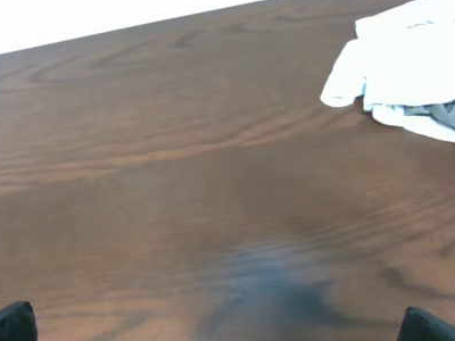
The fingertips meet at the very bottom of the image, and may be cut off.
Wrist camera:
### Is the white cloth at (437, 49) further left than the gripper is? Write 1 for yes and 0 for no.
0

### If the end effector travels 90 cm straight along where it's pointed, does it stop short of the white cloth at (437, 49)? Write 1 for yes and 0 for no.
0

